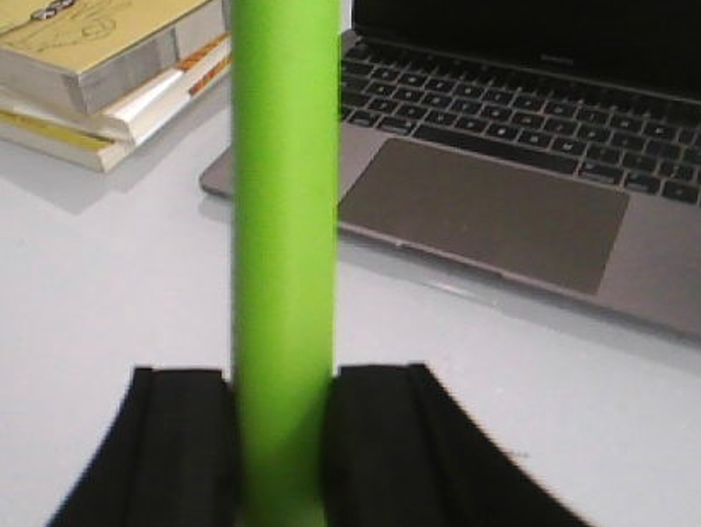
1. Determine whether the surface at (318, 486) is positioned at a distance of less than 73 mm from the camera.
no
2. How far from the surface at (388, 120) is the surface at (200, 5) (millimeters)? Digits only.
137
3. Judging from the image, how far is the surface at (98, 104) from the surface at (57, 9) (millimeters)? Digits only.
95
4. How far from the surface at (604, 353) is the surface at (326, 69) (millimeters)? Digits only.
322
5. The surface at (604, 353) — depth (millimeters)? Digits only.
394
